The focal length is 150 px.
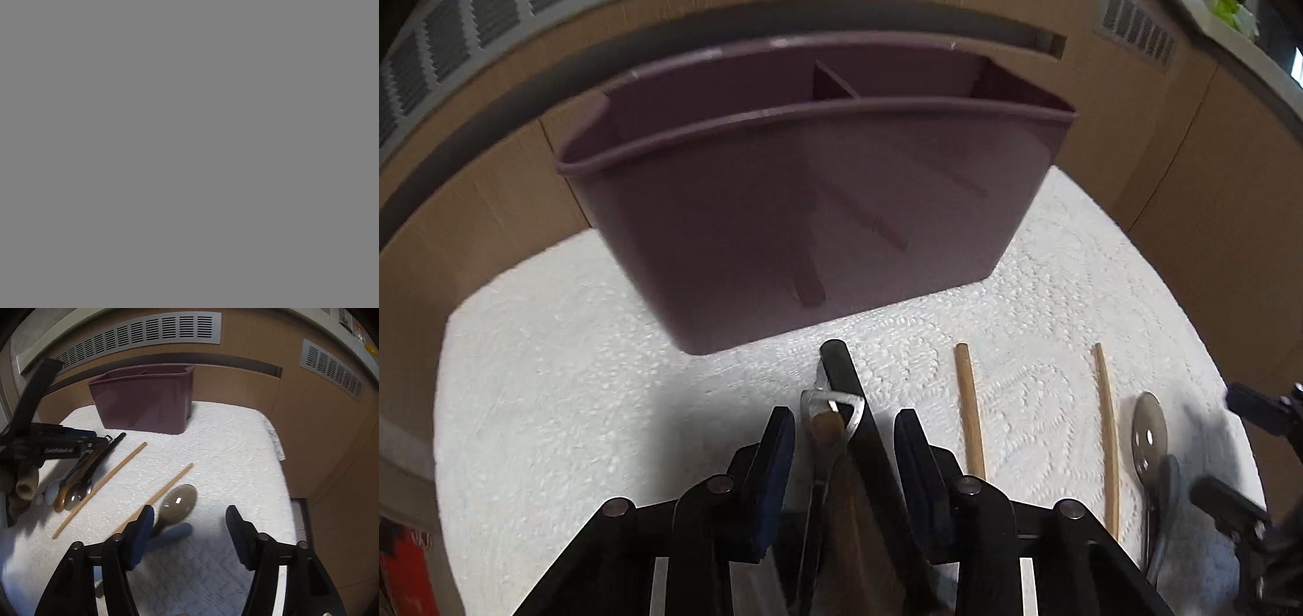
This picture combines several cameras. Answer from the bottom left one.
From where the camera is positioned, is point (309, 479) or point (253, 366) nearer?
point (253, 366)

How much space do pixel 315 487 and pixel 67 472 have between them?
878 mm

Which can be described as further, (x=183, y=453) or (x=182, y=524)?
(x=183, y=453)

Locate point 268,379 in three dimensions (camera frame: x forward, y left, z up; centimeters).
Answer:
(27.3, -18.2, 19.4)

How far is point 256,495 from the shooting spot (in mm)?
166

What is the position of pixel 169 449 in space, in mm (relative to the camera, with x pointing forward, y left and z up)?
(222, 30, 20)

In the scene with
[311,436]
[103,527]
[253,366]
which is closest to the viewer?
[103,527]

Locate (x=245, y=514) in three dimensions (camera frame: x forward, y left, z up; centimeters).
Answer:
(14.9, -6.3, -5.8)

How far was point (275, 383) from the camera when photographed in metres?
0.27

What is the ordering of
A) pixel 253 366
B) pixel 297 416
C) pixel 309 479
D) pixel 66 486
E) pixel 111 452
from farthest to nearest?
pixel 309 479 > pixel 297 416 > pixel 253 366 > pixel 111 452 > pixel 66 486

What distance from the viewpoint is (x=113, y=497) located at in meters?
0.16

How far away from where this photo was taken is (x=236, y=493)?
0.17 metres

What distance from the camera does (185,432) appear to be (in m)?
0.25

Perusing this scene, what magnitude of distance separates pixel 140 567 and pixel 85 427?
1.032 feet

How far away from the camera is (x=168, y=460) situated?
20.5cm

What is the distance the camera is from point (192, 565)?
0.11m

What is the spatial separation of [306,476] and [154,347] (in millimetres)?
673

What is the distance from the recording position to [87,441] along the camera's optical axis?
0.535 feet

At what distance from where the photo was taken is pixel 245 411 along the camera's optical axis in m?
0.31

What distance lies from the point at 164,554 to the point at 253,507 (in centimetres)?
11.0

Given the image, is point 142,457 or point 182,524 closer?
point 182,524

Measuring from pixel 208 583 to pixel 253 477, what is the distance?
5.53 inches

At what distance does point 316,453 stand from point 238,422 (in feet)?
1.23
